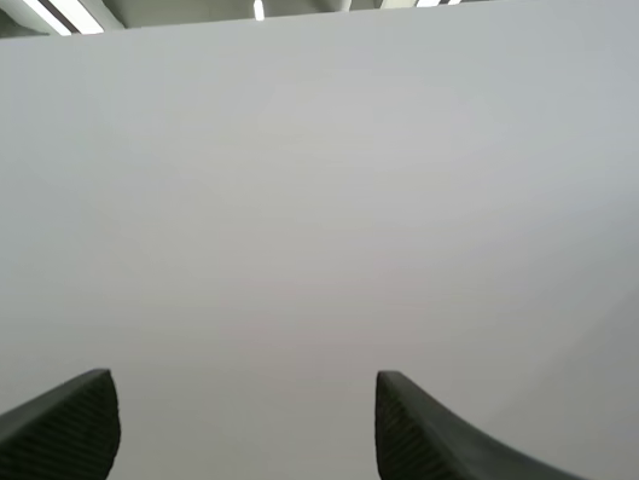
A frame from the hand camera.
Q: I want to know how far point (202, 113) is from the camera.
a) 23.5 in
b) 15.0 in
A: b)
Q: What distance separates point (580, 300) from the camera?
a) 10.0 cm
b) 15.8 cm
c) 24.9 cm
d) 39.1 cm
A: d)
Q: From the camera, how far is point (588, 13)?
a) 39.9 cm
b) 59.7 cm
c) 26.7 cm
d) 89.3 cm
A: a)
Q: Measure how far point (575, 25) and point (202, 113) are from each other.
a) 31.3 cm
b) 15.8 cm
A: a)
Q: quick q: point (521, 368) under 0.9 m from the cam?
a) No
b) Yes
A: b)
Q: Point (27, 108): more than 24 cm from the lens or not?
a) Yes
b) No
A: a)
